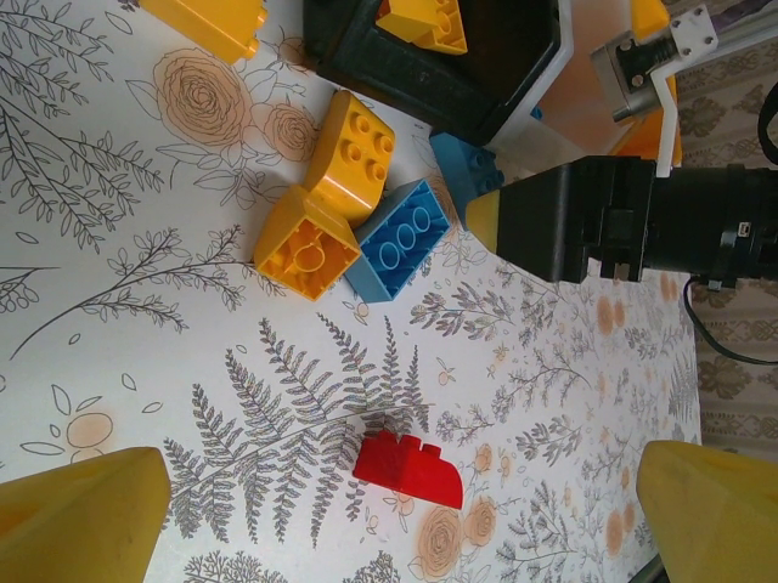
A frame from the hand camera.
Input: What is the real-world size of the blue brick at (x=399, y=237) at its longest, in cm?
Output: It measures roughly 6.8 cm.
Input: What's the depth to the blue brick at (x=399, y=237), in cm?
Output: That's 24.0 cm.
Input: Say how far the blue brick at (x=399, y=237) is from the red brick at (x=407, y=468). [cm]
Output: roughly 11.0 cm
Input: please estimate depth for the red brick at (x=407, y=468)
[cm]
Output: It's roughly 20.9 cm from the lens.
